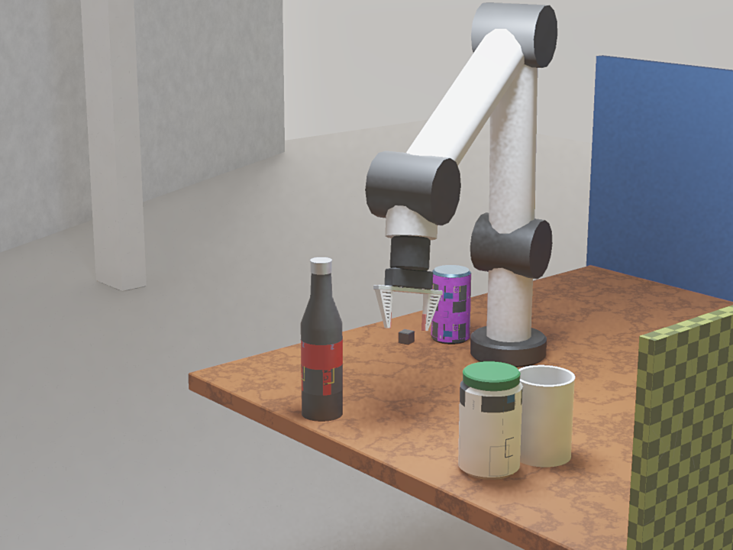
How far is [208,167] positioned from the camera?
21.349 feet

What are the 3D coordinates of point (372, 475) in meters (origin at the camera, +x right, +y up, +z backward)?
(0.009, -0.269, -1.809)

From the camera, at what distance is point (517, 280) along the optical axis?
6.993 ft

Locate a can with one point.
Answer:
[452,305]

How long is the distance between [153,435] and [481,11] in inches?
69.71

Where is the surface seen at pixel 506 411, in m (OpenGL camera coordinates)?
(0.178, -0.173, -1.707)

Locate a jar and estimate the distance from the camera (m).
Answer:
(490, 420), 1.707 m

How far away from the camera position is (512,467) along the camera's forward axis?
5.697 feet

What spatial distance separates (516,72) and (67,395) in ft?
6.883

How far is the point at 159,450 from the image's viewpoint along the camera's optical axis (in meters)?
3.343

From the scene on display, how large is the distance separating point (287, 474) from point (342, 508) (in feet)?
0.740

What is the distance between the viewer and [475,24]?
2.030 m

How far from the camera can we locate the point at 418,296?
462.0cm

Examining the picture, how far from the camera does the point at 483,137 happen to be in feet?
25.018

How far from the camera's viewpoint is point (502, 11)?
2.018 metres

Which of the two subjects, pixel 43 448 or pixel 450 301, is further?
pixel 43 448

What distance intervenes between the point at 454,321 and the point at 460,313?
0.017 m

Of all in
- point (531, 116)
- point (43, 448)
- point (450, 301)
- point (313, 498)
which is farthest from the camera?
point (43, 448)

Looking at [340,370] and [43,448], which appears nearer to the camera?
[340,370]
